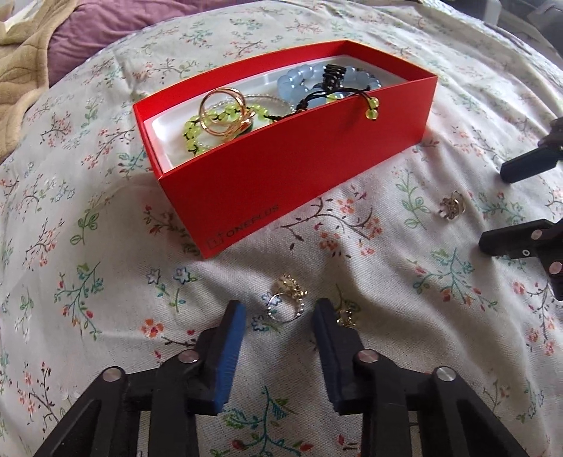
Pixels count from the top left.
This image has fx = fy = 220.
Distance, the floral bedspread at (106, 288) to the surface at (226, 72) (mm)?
157 mm
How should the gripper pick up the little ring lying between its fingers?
Gently, with a light pinch
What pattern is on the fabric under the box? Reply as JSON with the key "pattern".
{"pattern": "floral"}
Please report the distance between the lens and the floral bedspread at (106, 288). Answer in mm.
119 mm
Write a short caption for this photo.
Robot grippers reach for small pieces of jewellery beside an open box.
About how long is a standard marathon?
A standard marathon is about 42.2 kilometres long.
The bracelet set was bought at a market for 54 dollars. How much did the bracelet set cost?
54 dollars
